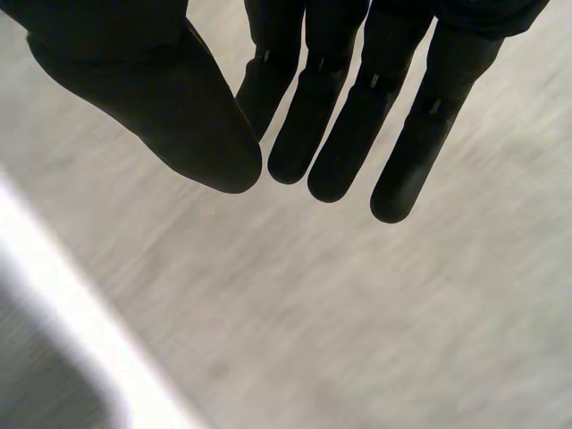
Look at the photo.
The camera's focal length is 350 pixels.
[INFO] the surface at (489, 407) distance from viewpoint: 41 cm
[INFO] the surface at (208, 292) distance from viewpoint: 50 cm
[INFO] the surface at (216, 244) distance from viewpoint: 51 cm
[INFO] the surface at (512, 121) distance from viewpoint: 46 cm
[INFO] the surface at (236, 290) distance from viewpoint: 50 cm
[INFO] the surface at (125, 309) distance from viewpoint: 53 cm
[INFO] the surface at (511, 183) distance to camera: 45 cm
